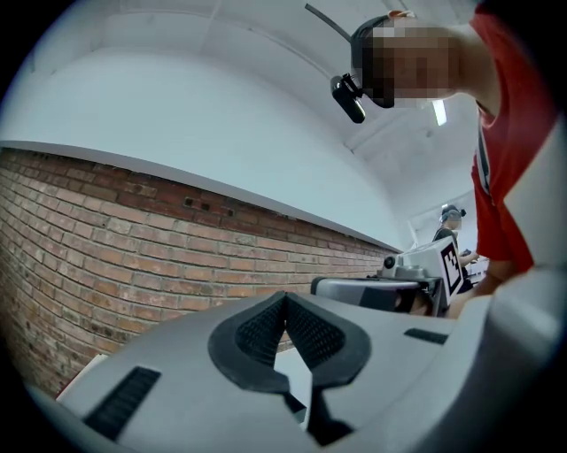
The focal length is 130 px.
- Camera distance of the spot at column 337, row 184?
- Maybe 1.072m.
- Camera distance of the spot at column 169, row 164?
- Maybe 0.388m.
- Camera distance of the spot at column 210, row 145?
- Maybe 0.509m.
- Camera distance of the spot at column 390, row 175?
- Maybe 2.484m.
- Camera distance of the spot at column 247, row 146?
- Maybe 0.633m.
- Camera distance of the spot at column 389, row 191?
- Maybe 2.601m.
